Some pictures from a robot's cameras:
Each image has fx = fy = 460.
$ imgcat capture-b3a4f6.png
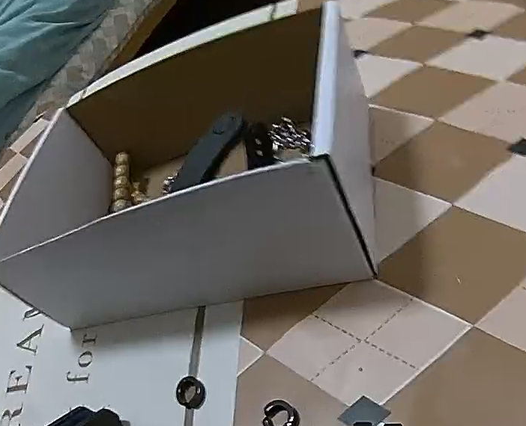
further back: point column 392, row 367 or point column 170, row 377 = point column 170, row 377
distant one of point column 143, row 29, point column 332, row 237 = point column 143, row 29
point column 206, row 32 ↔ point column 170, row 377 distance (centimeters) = 34.4
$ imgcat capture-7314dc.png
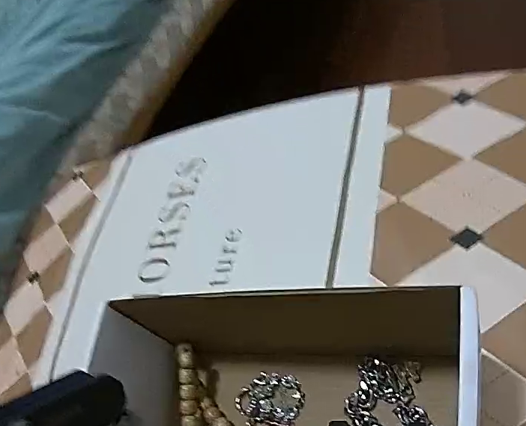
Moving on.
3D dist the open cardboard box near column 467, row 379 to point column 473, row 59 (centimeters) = 103.9
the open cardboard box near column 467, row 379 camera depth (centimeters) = 12.2
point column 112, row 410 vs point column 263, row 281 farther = point column 263, row 281
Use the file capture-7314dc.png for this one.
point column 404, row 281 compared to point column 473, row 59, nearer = point column 404, row 281
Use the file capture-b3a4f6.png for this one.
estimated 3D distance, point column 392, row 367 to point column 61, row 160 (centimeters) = 21.8
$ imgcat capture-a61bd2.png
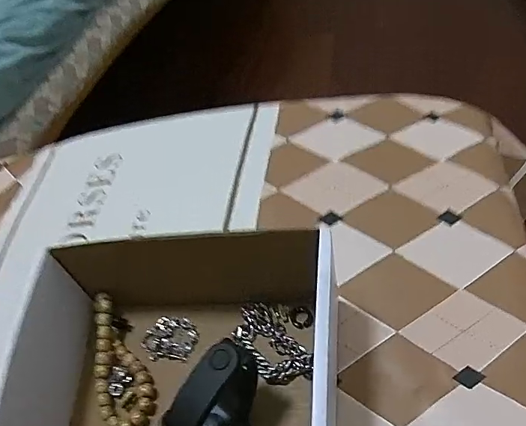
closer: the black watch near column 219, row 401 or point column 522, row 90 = black watch near column 219, row 401
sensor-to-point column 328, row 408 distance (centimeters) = 17.5
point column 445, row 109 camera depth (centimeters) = 38.1
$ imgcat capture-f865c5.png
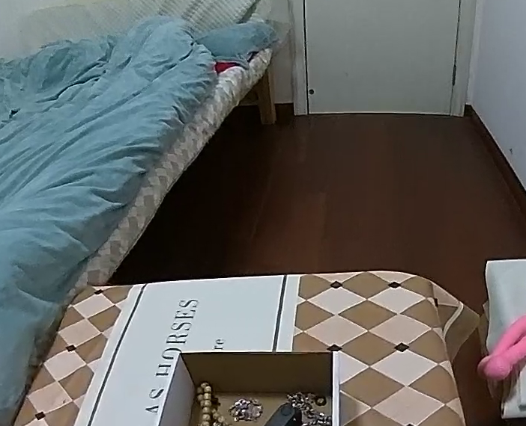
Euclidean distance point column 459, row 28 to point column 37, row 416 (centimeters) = 234.5
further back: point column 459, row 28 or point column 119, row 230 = point column 459, row 28
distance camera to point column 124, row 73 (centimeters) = 147.4
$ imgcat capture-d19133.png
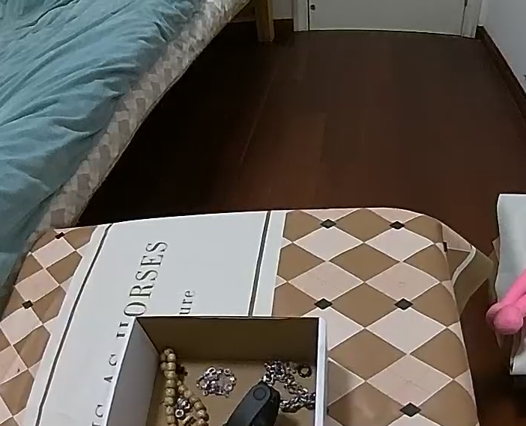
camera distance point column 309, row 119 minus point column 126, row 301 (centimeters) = 107.2
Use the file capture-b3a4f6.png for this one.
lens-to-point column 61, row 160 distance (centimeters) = 26.0
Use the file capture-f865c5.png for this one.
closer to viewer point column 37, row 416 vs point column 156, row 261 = point column 37, row 416
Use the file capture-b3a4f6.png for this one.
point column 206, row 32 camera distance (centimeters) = 43.1
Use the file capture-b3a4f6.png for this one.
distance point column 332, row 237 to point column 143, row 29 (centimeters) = 83.6
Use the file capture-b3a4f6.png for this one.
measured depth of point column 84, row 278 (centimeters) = 19.5
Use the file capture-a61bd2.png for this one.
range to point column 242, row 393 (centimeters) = 21.0
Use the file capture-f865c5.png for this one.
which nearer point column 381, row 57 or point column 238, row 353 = point column 238, row 353
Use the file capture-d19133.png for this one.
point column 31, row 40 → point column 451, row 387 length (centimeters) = 139.7
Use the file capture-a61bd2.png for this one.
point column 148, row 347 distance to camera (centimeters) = 27.7
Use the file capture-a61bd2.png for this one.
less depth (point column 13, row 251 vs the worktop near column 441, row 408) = worktop near column 441, row 408
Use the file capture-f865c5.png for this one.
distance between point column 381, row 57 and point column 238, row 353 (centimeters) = 212.2
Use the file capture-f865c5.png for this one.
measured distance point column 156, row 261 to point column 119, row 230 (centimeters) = 64.0
